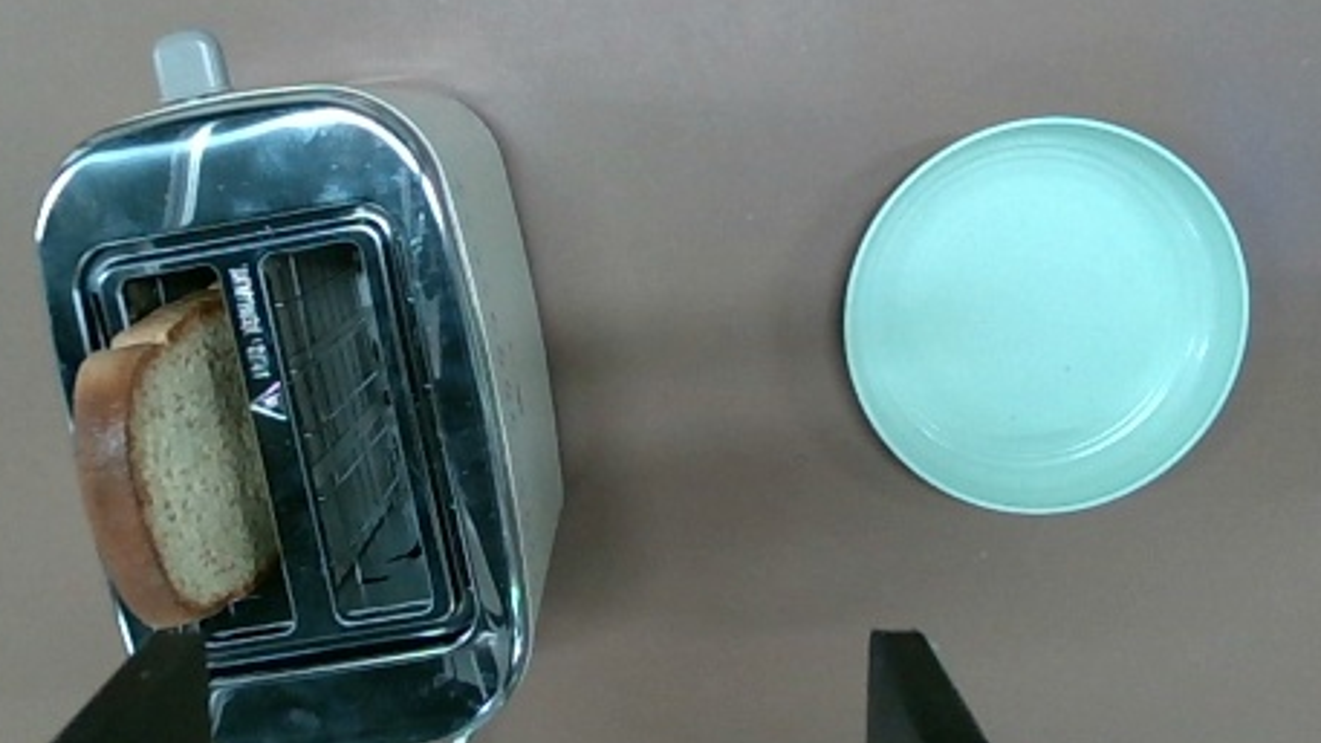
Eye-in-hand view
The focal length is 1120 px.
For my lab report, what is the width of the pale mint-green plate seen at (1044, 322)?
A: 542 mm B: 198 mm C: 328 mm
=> B: 198 mm
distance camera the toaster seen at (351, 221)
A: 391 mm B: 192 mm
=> A: 391 mm
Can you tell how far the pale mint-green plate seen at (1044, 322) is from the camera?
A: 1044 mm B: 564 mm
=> B: 564 mm
